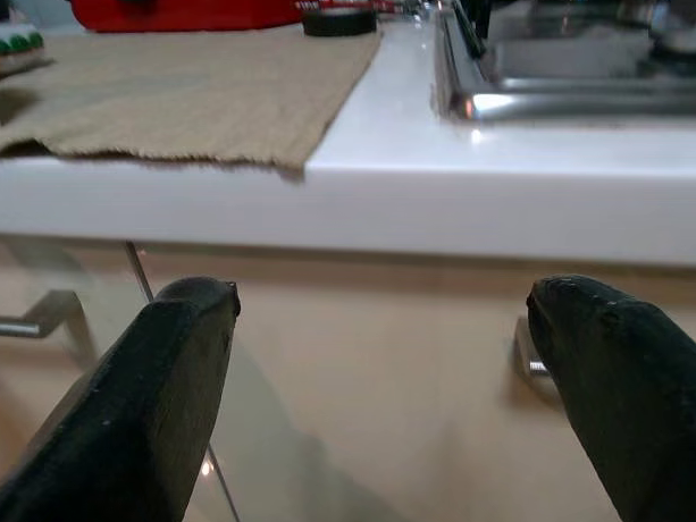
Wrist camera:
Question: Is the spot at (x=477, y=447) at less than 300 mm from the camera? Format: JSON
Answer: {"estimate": true}

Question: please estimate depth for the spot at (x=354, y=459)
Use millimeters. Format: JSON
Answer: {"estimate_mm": 282}

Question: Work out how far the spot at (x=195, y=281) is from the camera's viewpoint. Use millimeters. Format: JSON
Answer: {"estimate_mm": 90}

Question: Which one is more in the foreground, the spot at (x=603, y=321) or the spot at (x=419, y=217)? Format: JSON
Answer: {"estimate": "spot at (x=603, y=321)"}

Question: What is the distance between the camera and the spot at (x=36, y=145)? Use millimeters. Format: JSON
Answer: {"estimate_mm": 200}

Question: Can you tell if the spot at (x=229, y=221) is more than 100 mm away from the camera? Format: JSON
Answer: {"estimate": true}

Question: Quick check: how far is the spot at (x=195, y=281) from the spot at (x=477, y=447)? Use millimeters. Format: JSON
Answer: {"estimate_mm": 217}

